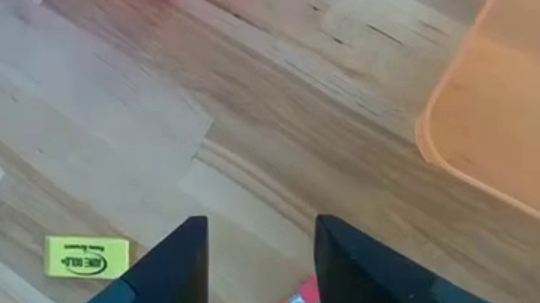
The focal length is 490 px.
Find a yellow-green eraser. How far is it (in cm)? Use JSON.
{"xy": [86, 257], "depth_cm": 25.0}
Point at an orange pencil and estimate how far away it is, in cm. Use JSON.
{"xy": [303, 300], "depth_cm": 23.0}
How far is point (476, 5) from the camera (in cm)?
22.4
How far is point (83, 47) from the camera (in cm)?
26.1
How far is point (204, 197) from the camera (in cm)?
24.5
